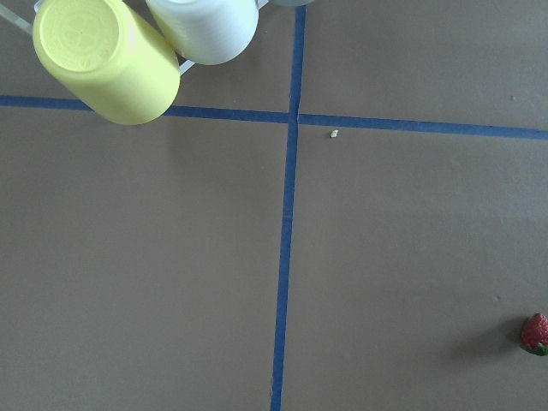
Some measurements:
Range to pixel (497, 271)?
~380 mm
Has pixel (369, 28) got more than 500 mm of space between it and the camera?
no
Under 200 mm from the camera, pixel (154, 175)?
no
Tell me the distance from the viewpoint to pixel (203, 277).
~379 mm
